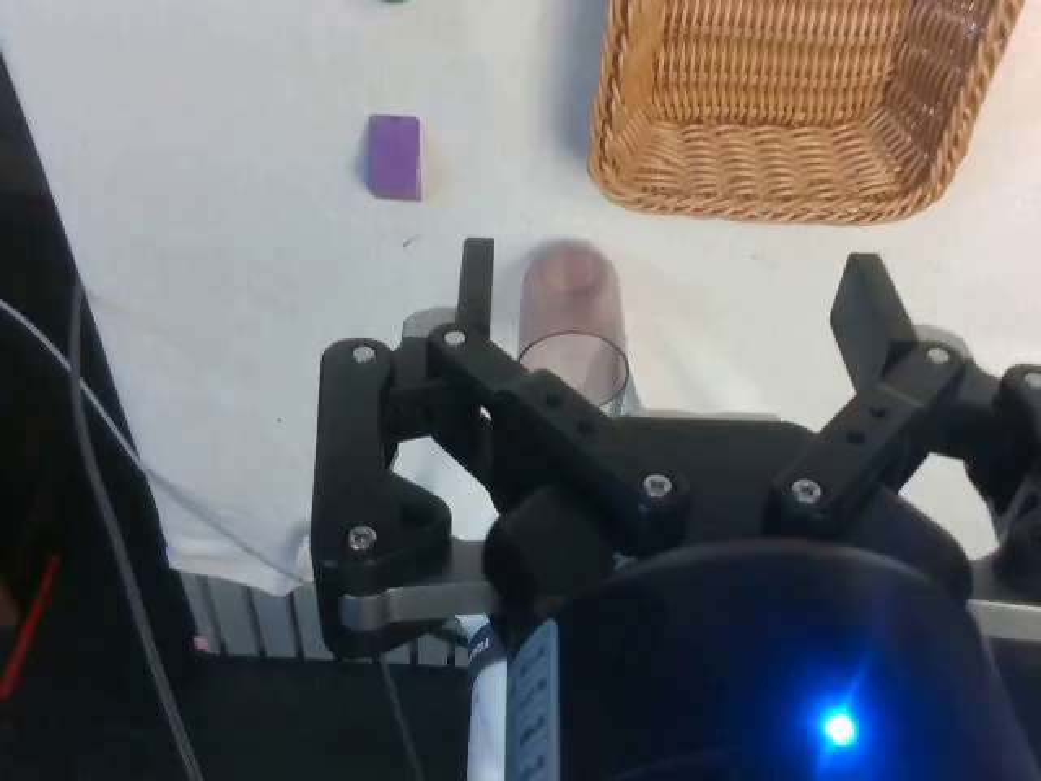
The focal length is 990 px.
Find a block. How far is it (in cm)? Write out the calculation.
Position in the image: (394, 158)
Edges: (392, 114), (392, 199)
Apparent span = 199 - 114 = 85 px
True span ≈ 4.8 cm
Distance = focal length · true span / apparent span = 990 · 4.8 / 85 = 55.9 cm
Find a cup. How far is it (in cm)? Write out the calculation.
Position in the image: (573, 322)
Edges: (519, 327), (623, 327)
Apparent span = 623 - 519 = 104 px
True span ≈ 6.3 cm
Distance = focal length · true span / apparent span = 990 · 6.3 / 104 = 60.0 cm
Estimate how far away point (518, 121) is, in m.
0.58
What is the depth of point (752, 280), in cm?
66.4
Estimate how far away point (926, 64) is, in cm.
51.4
